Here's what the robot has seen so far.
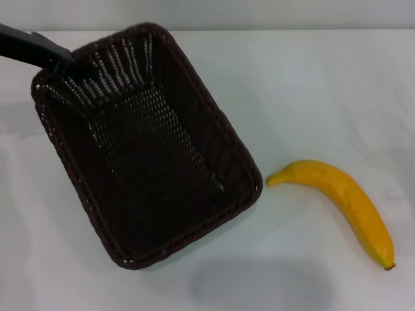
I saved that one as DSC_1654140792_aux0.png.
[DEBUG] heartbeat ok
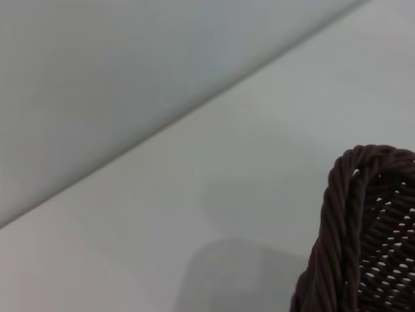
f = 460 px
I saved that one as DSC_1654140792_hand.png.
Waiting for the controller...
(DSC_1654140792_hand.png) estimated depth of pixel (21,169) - 34 cm
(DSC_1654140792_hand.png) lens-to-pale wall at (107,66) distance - 34 cm
